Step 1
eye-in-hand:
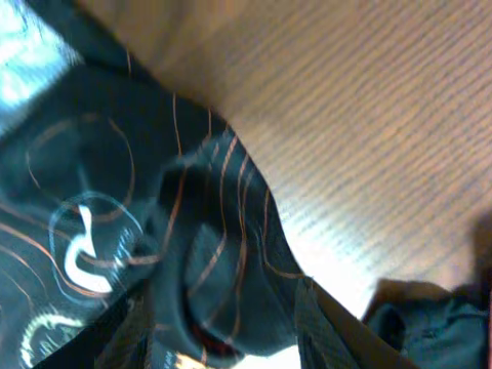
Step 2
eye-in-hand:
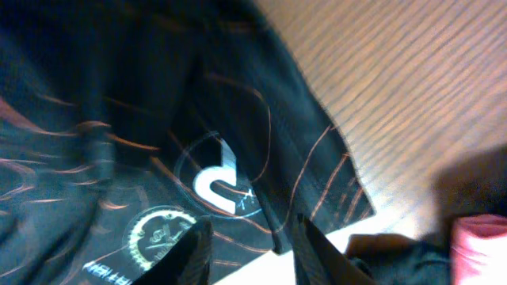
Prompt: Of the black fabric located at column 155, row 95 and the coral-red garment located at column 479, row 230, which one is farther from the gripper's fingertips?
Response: coral-red garment

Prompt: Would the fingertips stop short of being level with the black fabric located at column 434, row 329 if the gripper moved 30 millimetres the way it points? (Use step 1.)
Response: yes

